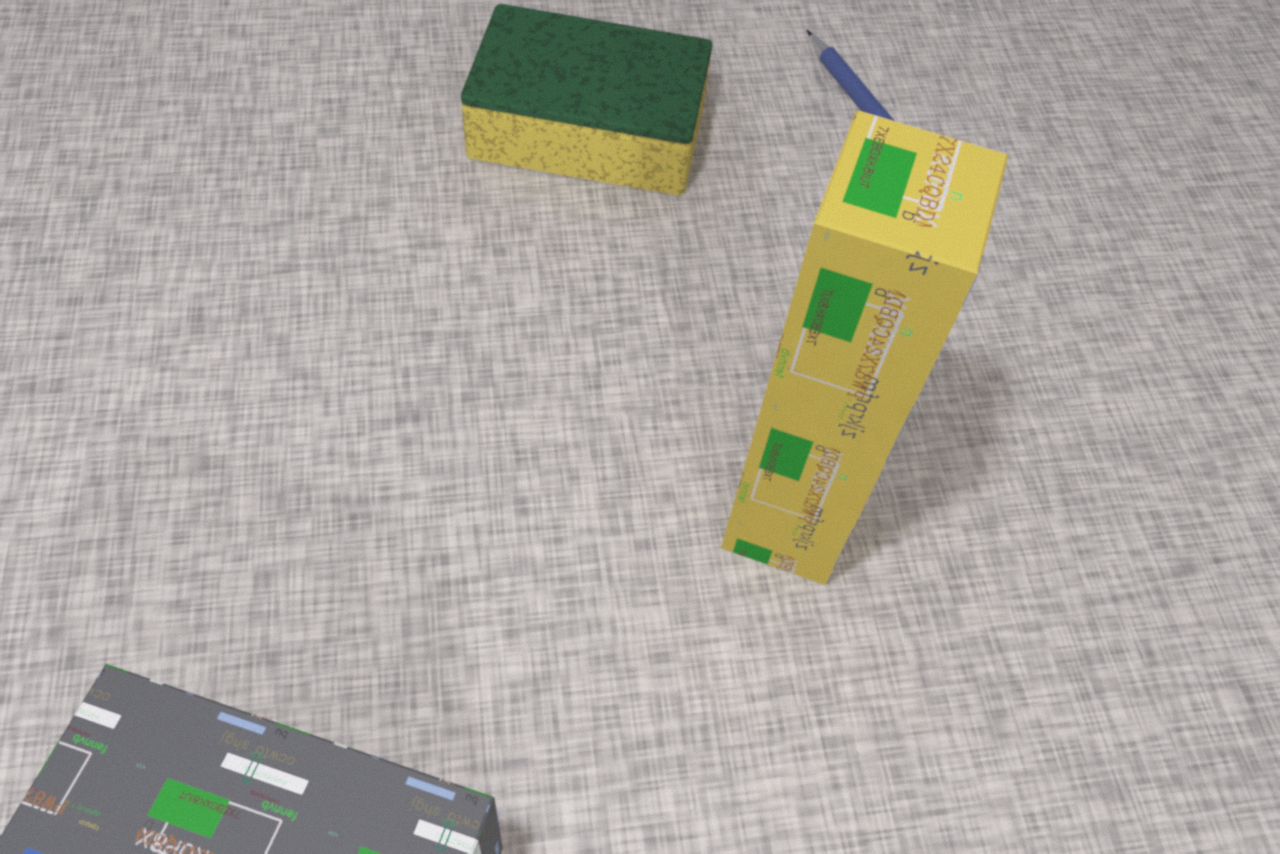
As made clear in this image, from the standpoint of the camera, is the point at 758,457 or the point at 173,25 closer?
the point at 758,457

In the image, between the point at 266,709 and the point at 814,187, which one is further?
the point at 814,187

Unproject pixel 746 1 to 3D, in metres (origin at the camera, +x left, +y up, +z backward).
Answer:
(-0.061, 0.245, -0.643)

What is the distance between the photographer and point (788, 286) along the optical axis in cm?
53.0

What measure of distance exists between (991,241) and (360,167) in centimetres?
31.5

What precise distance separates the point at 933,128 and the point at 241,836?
0.476 meters

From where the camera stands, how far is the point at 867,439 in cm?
35.9

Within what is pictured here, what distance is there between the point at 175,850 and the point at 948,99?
0.515 metres

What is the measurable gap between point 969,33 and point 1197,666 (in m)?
0.380

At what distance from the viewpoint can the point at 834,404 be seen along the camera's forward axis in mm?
350

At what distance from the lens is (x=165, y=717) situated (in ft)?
1.091

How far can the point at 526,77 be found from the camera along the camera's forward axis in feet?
1.759

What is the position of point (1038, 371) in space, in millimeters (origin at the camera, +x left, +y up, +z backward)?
(-183, 25, -513)

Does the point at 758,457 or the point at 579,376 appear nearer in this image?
the point at 758,457

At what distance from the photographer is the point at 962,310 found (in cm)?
52.9

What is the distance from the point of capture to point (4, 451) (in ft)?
1.492

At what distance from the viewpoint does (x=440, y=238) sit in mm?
532
